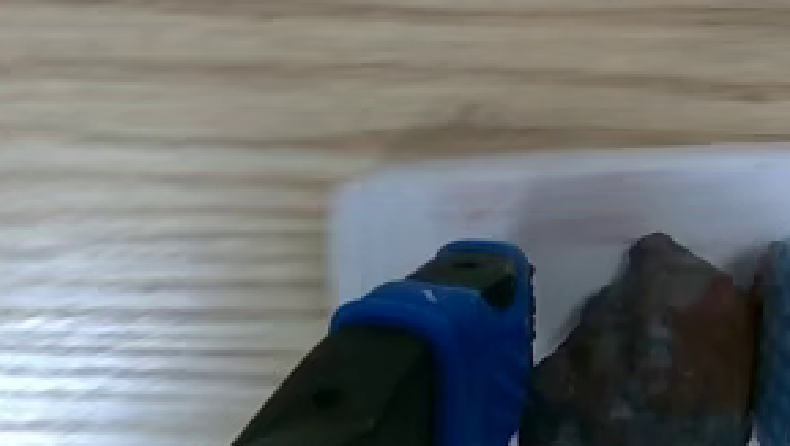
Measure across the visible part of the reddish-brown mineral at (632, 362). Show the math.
True size ≈ 2.5 cm
Edges: (552, 356), (753, 371)
Size in pixels = √((753 - 552)² + (371 - 356)²) = 202 px
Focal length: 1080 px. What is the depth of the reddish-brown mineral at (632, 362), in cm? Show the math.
Distance = focal length × true size / size in pixels = 1080 × 2.5 / 202 = 13.4 cm
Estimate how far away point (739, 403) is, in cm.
13.3
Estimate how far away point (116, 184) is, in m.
0.132
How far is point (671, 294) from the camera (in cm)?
12.8
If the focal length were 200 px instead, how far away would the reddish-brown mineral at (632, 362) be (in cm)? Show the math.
Distance = focal length × true size / size in pixels = 200 × 2.5 / 202 = 2.5 cm
